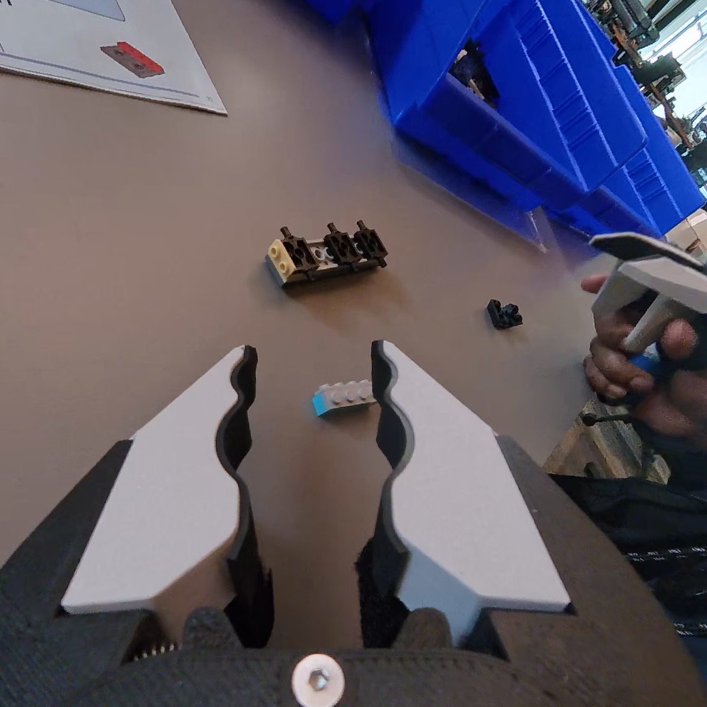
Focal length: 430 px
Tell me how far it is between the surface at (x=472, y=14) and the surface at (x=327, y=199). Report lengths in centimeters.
roughly 15.3 cm
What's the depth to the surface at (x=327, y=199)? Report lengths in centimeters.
roughly 25.6 cm
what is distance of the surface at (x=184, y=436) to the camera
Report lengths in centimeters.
roughly 8.9 cm
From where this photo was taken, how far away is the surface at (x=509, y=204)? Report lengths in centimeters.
roughly 45.2 cm
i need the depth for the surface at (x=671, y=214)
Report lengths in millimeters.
roughly 587 mm
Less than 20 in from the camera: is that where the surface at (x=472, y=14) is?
yes
